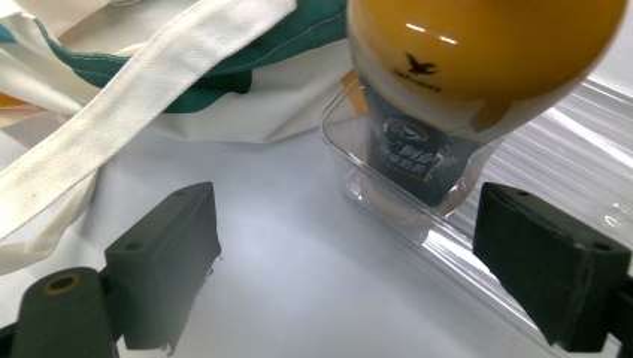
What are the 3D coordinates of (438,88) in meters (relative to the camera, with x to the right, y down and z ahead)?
(0.026, -0.019, 0.069)

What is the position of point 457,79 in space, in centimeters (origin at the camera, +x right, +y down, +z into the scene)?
(2.9, -2.0, 6.6)

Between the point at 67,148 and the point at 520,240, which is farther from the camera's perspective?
the point at 67,148

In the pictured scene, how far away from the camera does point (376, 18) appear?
71 millimetres

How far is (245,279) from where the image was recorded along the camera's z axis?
187 millimetres

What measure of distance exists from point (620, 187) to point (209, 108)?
0.754 ft

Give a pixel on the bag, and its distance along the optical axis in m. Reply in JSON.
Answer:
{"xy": [185, 73], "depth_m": 0.136}

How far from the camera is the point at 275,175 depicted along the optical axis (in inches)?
8.16

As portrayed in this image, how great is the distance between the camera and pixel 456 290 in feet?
0.556

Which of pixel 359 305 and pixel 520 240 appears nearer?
pixel 520 240

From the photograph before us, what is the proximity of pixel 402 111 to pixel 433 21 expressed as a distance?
0.078ft

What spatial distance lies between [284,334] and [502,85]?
6.29 inches

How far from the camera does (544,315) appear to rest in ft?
0.240

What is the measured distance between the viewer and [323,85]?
0.587ft

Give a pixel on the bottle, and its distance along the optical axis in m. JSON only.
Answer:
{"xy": [478, 67], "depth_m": 0.063}

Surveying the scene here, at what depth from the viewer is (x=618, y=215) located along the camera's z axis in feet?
0.557

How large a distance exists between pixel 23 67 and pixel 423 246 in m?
0.241

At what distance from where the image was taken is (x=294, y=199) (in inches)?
7.87

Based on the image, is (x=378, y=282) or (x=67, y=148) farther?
(x=378, y=282)
